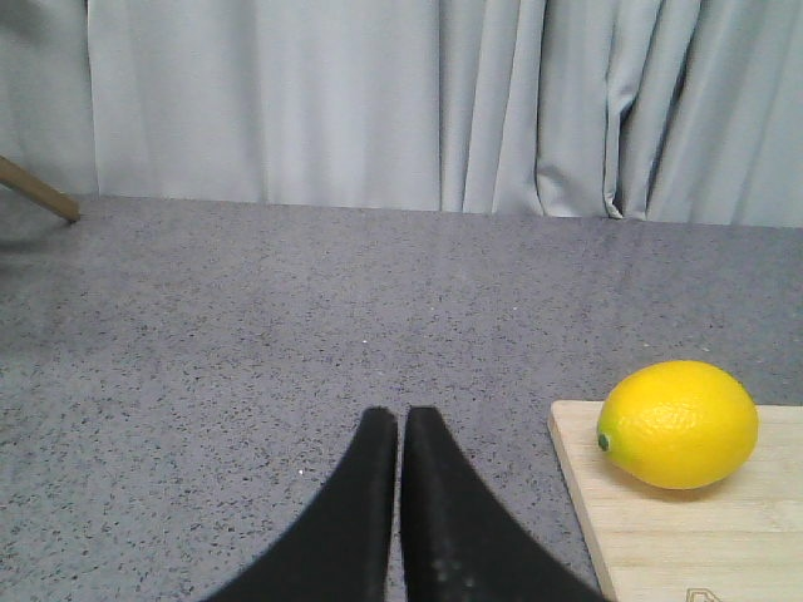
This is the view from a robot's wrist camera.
Is the direct distance between the wooden board at pixel (723, 542) and the gripper's fingertips at most 0.5 m? yes
In the picture, do the jaws of the gripper sit to the left or to the right of the lemon? left
On screen, must the lemon move down or up to reach the wooden board at pixel (723, 542)? down
